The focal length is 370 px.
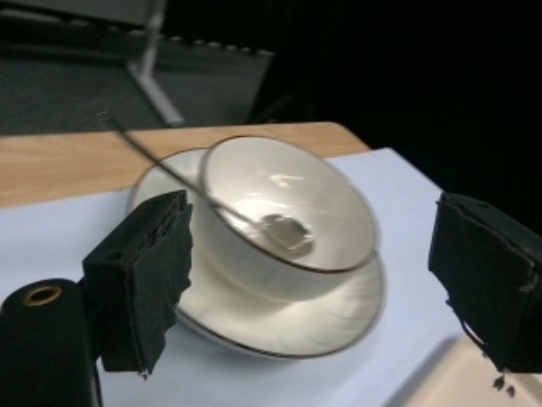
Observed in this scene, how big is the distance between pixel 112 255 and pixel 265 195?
7.64 inches

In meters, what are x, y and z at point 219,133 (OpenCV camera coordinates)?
(-0.060, -0.081, 0.428)

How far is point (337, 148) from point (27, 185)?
375mm

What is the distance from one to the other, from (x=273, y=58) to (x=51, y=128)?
838 mm

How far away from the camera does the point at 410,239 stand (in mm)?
378

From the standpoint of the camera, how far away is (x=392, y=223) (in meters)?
0.388

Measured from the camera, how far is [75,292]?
65 millimetres

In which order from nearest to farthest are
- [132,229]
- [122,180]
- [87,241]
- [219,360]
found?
[132,229], [219,360], [87,241], [122,180]

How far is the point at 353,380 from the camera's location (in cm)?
22.8

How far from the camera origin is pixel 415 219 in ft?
1.353

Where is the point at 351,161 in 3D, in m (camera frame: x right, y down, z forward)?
(0.101, -0.052, 0.461)

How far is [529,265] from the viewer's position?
6.8 cm

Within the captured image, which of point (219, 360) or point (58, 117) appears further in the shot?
point (58, 117)

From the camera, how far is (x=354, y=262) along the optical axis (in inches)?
8.72

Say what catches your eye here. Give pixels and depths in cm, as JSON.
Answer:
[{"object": "bowl", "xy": [292, 204], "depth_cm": 26.4}]

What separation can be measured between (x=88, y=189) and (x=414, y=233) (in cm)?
31.4

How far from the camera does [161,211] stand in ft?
0.284

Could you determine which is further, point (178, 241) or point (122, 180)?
point (122, 180)
